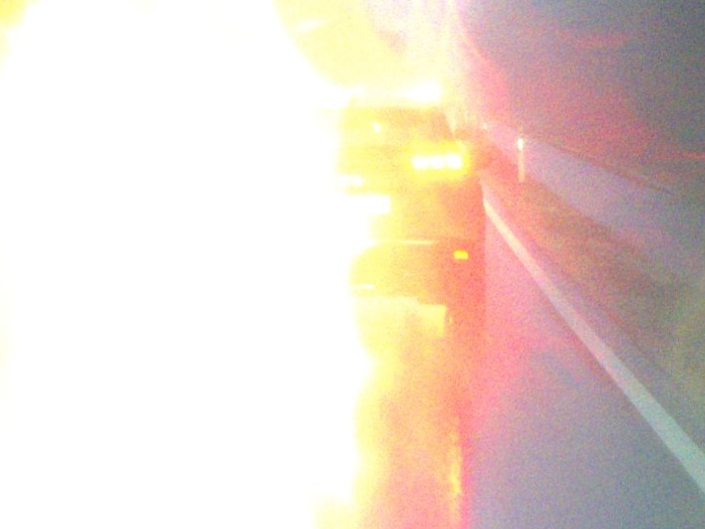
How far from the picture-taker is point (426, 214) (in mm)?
20862

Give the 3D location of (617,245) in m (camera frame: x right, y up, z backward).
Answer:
(1.62, 0.12, -20.83)

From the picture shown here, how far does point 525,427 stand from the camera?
821 inches

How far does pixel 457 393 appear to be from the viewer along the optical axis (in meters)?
21.0

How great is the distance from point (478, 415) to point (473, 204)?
129cm

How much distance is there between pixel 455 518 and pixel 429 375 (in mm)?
876

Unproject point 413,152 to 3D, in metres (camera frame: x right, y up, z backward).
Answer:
(0.37, 0.68, -20.91)

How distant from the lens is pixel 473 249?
20925 millimetres

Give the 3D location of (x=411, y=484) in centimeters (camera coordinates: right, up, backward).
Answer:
(36, -133, -2094)

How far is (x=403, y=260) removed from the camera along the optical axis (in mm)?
20887

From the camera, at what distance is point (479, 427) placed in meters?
21.0

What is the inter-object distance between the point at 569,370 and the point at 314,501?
5.76ft

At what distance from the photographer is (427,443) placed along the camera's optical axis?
2091 centimetres

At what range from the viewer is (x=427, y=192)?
68.5 ft

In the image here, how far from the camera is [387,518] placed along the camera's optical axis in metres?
21.0

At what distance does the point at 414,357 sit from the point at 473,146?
4.45 feet

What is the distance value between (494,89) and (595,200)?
0.92 meters

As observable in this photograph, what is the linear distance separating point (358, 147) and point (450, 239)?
2.61 ft
